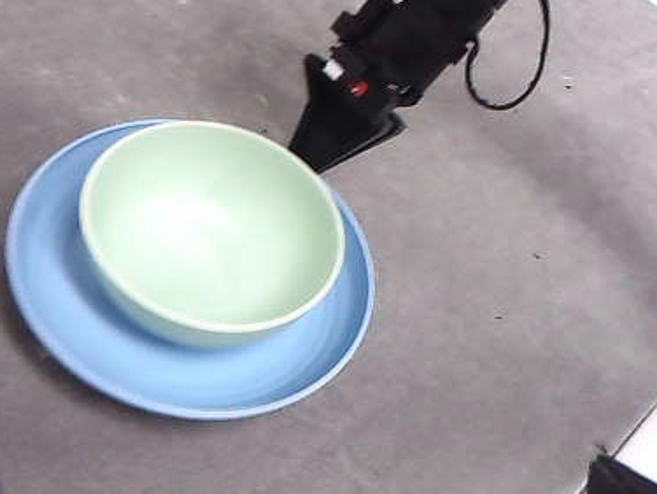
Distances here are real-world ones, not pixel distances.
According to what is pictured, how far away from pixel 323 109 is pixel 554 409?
24.1cm

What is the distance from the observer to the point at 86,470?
384 millimetres

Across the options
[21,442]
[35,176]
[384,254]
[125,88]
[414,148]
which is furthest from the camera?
[414,148]

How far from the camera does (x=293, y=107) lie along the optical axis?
0.65 metres

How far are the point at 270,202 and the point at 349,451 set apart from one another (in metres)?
0.16

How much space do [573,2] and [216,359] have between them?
2.231 ft

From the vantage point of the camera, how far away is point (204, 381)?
1.383ft

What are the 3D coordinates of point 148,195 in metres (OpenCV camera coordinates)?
(-0.106, -0.030, 0.467)

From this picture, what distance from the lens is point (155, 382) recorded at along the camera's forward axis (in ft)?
1.35

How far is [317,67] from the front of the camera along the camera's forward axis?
52.0cm

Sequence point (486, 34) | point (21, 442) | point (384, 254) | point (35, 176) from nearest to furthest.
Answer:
point (21, 442) < point (35, 176) < point (384, 254) < point (486, 34)

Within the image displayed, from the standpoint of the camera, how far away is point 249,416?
1.412ft

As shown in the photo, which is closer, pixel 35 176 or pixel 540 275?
pixel 35 176

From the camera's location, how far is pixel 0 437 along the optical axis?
384 millimetres

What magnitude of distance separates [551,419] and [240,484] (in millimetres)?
204

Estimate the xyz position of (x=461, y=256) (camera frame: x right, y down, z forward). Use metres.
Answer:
(0.095, 0.007, 0.575)

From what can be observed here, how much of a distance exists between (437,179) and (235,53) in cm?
20.2

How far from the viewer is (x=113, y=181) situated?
443mm

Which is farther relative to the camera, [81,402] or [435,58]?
[435,58]

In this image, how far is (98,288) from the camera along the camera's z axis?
429 millimetres

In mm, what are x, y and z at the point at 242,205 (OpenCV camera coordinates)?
(-53, -25, 490)

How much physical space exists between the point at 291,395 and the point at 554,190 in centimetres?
34.1

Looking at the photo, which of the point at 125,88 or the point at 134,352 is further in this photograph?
the point at 125,88
